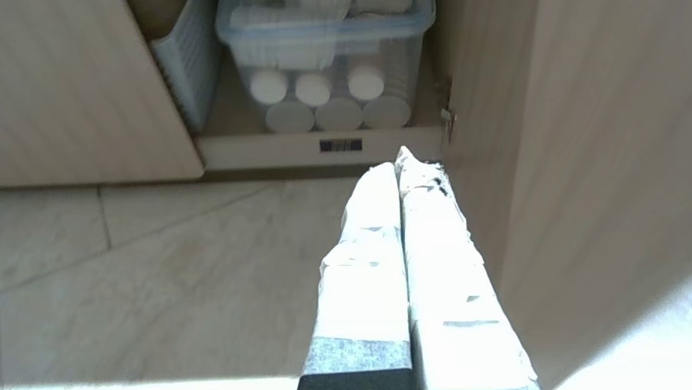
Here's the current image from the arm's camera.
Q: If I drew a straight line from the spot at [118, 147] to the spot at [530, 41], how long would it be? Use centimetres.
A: 66.0 cm
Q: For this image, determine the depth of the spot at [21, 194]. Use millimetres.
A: 950 mm
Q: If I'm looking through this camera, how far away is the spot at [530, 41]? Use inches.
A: 16.3 in
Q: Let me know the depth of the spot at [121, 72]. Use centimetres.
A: 68.6 cm
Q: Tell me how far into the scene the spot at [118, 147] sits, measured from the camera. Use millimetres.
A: 815 mm
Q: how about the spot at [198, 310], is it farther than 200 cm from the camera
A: No
